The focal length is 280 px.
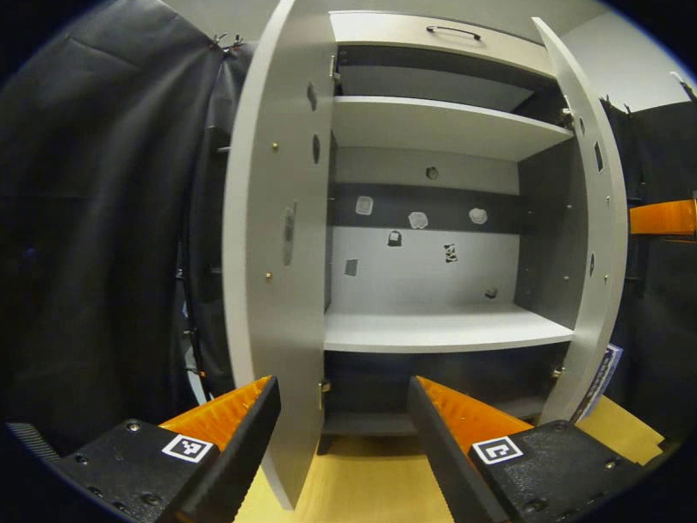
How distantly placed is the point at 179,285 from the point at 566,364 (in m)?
0.944

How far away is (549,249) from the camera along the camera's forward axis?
476 mm

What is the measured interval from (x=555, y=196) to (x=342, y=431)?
2.168 feet

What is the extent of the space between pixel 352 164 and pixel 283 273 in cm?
53.4

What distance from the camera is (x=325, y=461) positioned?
17.27 inches

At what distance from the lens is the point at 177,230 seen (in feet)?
2.057

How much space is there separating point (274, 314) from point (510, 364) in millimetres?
610

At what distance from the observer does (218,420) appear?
0.088 metres

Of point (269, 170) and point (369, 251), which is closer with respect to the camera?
point (269, 170)

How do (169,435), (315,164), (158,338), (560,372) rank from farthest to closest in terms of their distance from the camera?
(158,338), (560,372), (315,164), (169,435)

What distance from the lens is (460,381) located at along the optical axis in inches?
20.79

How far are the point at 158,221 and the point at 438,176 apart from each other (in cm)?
69.8

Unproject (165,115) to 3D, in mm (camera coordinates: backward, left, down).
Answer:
(-482, 454, -415)

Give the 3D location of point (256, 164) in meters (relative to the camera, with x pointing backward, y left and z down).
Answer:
(-0.137, 0.050, -0.060)

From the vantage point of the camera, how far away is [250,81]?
0.125 m

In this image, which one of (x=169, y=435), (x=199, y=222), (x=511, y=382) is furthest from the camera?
(x=199, y=222)

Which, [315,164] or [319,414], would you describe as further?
[319,414]

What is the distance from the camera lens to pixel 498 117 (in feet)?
1.233

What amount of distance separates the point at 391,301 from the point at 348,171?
1.250 ft

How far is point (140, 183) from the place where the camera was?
0.469 metres

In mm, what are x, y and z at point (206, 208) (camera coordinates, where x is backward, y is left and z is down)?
(-687, 397, -167)

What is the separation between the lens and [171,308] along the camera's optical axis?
2.066 feet

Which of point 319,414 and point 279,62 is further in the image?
point 319,414
